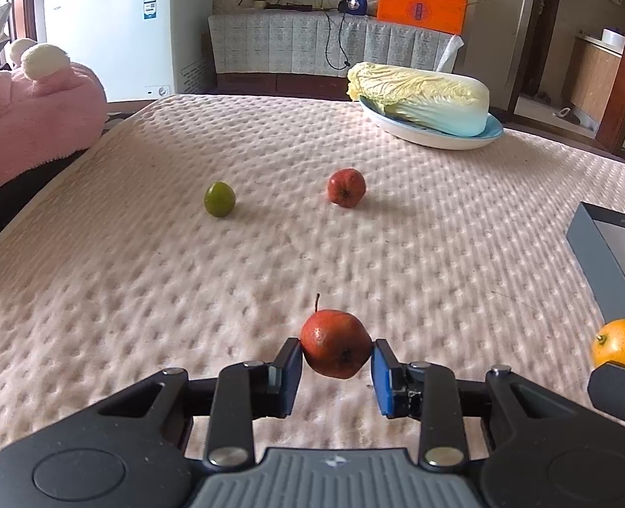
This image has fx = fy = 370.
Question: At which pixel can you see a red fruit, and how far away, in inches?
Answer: column 336, row 345, 6 inches

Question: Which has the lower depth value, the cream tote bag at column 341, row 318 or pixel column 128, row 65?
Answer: Not visible

